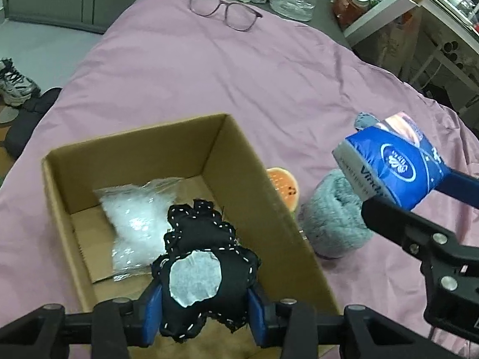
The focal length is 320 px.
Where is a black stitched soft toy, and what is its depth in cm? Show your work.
Position in the image: (204, 268)
Edge pixels: (154, 262), (252, 285)
Apparent size = sqrt((252 - 154)**2 + (285 - 262)**2) = 101 px
True size ~ 4.8 cm
Distance from the camera = focal length * true size / apparent size = 320 * 4.8 / 101 = 15.2 cm
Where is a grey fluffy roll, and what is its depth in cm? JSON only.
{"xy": [337, 220], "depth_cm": 29.1}
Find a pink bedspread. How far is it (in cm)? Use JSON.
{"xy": [230, 71], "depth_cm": 43.0}
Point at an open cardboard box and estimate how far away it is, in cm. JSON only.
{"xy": [233, 151], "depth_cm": 26.4}
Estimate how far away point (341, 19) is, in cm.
73.5
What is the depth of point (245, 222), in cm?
28.2
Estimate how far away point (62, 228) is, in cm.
18.3
